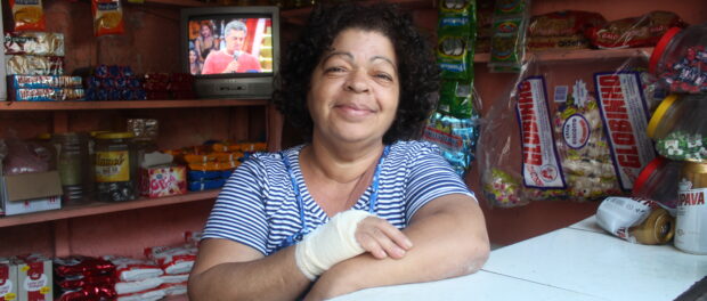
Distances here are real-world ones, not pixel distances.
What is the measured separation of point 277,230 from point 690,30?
50.0 inches

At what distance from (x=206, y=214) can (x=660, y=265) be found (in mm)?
2418

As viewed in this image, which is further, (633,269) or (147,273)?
(147,273)

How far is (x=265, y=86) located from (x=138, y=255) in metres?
1.05

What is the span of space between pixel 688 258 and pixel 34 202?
6.80ft

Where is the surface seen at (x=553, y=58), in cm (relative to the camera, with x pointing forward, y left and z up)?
(210, -72, 33)

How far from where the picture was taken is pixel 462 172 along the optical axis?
2326 millimetres

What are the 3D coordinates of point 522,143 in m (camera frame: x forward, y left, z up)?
(2.21, -0.64, 0.03)

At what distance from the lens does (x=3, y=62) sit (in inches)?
80.4

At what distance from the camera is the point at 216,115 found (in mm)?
3102

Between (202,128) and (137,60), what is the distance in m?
0.47

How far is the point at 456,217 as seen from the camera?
3.40 ft

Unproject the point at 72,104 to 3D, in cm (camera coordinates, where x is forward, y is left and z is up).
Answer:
(219, 105, 17)

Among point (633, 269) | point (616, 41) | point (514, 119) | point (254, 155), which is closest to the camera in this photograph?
point (633, 269)

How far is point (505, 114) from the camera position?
2281 millimetres

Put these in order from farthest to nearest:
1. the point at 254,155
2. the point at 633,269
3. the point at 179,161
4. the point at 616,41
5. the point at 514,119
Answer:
the point at 179,161 → the point at 514,119 → the point at 616,41 → the point at 254,155 → the point at 633,269

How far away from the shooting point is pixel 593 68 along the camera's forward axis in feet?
7.03

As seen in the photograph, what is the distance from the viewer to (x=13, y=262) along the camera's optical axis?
7.19ft

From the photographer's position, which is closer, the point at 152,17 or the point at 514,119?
the point at 514,119

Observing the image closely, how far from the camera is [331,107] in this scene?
1.25m

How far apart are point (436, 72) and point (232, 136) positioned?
1.89 m

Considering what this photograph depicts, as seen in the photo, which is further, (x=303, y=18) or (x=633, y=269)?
(x=303, y=18)

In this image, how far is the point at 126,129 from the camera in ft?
8.79
